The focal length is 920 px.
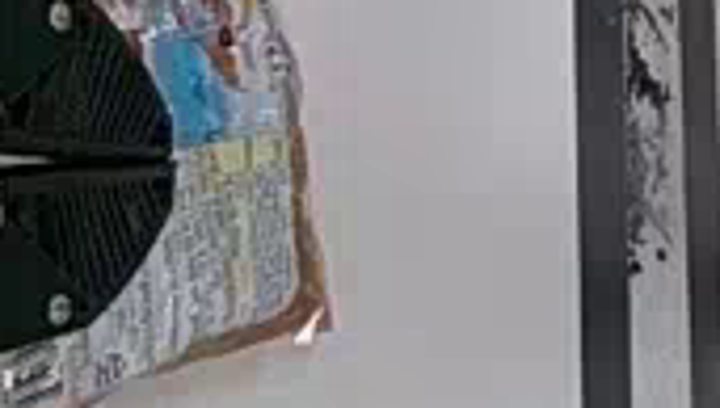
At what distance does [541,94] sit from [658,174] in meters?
2.135

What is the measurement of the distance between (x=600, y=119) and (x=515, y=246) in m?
1.841

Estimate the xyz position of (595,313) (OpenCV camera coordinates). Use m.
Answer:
(0.567, 0.262, 2.161)

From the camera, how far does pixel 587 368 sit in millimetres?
2121

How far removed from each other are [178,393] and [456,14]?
0.238m

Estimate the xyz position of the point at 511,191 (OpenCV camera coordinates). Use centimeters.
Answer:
(8.1, -0.7, 48.2)

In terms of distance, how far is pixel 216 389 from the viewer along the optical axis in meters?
0.329

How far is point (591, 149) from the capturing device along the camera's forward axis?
2.199 metres

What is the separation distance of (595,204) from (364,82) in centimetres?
188.8

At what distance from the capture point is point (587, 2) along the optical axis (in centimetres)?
223.2

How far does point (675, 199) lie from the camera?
2594 mm

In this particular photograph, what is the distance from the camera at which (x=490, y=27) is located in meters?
0.478

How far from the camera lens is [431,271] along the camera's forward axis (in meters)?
0.426

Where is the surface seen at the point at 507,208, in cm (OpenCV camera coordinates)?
(7.9, 0.2, 47.9)

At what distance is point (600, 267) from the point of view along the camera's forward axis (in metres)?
2.202

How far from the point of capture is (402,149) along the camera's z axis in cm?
41.6
